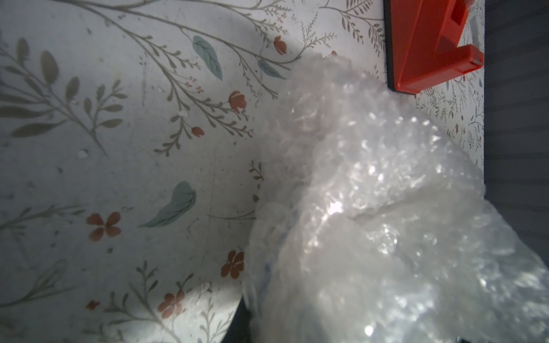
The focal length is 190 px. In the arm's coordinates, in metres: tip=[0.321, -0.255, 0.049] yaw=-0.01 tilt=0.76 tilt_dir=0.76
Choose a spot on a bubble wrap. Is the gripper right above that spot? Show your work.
Bubble wrap: pixel (374, 165)
Spot straight below the gripper: (245, 257)
Offset right in the picture ≈ 0.015 m
Offset up in the picture ≈ 0.051 m
Picture right, in the arm's axes = (cos(yaw), sin(yaw)) = (cos(-0.01), sin(-0.01)) = (1.000, -0.010)
Picture up, in the arm's axes = (-sin(yaw), cos(yaw)) = (0.010, 1.000)
Move = offset right × picture right + offset up × picture up = 0.015 × (1.000, -0.010) + 0.051 × (0.010, 1.000) = (0.016, 0.051) m
Goal = tip + move = (0.321, -0.255) + (0.016, 0.051) = (0.337, -0.204) m
Distance to move = √(0.016² + 0.051²) = 0.053 m
Lined up (within 0.02 m)? 0.053 ≥ 0.02, so no
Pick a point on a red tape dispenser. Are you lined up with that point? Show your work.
Red tape dispenser: pixel (424, 24)
Spot straight below the gripper: (245, 257)
Offset right in the picture ≈ 0.167 m
Offset up in the picture ≈ 0.186 m
Picture right, in the arm's axes = (cos(yaw), sin(yaw)) = (cos(-0.01), sin(-0.01)) = (1.000, -0.010)
Picture up, in the arm's axes = (-sin(yaw), cos(yaw)) = (0.010, 1.000)
Move = offset right × picture right + offset up × picture up = 0.167 × (1.000, -0.010) + 0.186 × (0.010, 1.000) = (0.169, 0.184) m
Goal = tip + move = (0.321, -0.255) + (0.169, 0.184) = (0.490, -0.071) m
Distance to move = √(0.169² + 0.184²) = 0.250 m
Lined up (within 0.02 m)? 0.250 ≥ 0.02, so no
